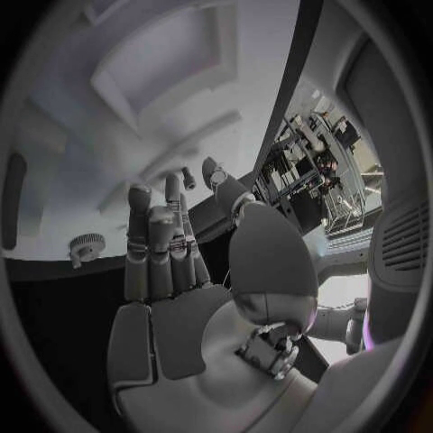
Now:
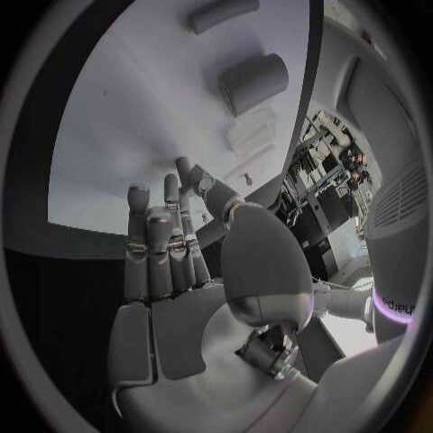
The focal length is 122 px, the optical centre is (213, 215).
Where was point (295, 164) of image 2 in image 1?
[268, 164]
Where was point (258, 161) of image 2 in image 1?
[209, 146]
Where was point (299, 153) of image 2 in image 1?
[274, 153]
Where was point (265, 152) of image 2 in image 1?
[222, 128]
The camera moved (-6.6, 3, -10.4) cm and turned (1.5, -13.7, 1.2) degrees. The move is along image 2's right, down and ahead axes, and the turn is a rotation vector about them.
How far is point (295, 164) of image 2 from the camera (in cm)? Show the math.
Match in image 1: (268, 164)
Lens distortion: too large to triangulate
Estimated depth: about 102.1 cm
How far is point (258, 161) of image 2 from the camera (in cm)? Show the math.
Match in image 1: (209, 146)
Lens distortion: too large to triangulate
Estimated depth: about 22.6 cm
